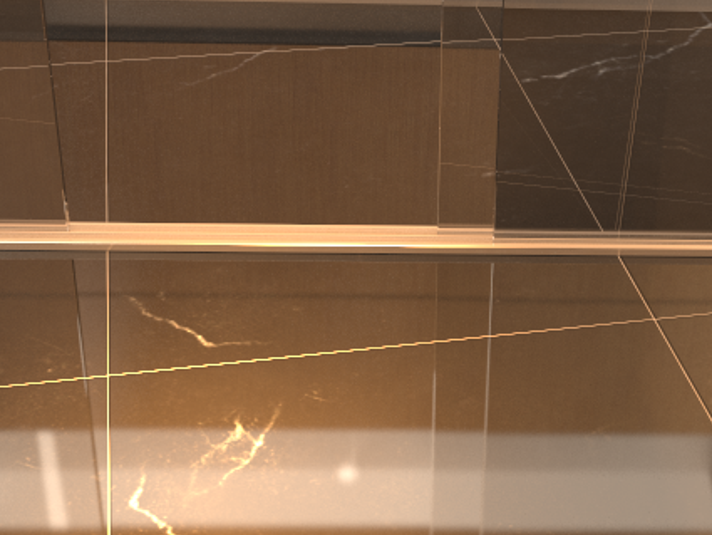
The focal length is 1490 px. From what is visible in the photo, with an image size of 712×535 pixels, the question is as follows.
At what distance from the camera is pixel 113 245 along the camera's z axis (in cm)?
299

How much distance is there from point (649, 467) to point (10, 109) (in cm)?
138

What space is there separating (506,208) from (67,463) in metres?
0.99

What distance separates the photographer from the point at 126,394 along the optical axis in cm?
261

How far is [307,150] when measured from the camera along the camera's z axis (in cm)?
336

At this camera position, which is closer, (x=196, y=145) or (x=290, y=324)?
(x=290, y=324)

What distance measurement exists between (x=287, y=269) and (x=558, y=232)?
0.54m

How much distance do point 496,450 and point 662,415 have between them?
12.0 inches

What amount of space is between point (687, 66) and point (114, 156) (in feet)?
4.28

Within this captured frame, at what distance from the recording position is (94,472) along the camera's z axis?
2.44 meters

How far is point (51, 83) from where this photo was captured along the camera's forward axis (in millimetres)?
2861

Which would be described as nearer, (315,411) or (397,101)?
(315,411)

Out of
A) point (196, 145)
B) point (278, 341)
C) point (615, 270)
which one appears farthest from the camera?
point (196, 145)

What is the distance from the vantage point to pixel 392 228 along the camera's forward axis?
3027 millimetres

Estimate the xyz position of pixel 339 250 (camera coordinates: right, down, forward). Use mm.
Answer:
(-32, -34, 2982)

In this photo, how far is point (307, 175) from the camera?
326 centimetres

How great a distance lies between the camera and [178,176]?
128 inches

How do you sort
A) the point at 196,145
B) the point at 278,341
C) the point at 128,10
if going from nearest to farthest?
the point at 278,341, the point at 196,145, the point at 128,10

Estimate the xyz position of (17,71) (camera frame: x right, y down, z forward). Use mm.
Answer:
(-634, -371, 2848)

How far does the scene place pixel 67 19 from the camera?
157 inches

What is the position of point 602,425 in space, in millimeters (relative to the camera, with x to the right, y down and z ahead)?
(417, 266, 2511)

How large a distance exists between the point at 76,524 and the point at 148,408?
0.29 metres

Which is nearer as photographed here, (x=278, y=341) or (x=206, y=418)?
(x=206, y=418)
